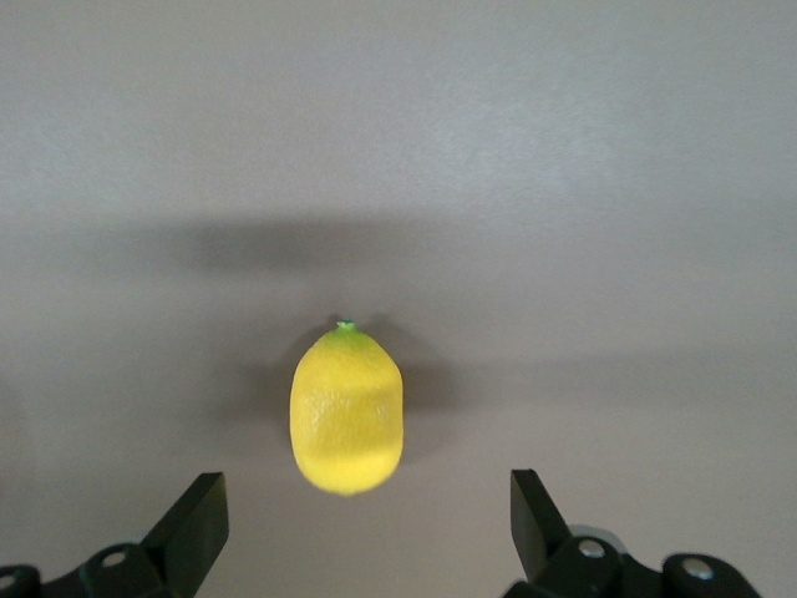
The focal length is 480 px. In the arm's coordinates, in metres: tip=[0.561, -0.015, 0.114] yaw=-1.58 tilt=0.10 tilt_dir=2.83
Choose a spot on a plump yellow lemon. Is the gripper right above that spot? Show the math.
Plump yellow lemon: at (346, 417)
Spot straight below the gripper: (381, 397)
Gap right in the picture ~ -0.016 m
Gap up in the picture ~ -0.007 m
Picture right, in the arm's axes = (cos(yaw), sin(yaw)) = (cos(-1.58), sin(-1.58)) = (-0.009, -1.000)
Picture up, in the arm's axes = (-sin(yaw), cos(yaw)) = (1.000, -0.009)
Move = gap right * picture right + gap up * picture up = -0.016 * (-0.009, -1.000) + (-0.007) * (1.000, -0.009) = (-0.007, 0.016) m
New position = tip + move = (0.561, -0.015) + (-0.007, 0.016) = (0.554, 0.001) m
Length of the move = sqrt((-0.007)**2 + 0.016**2) = 0.017 m
Lined up (within 0.02 m)? 0.017 < 0.02, so yes
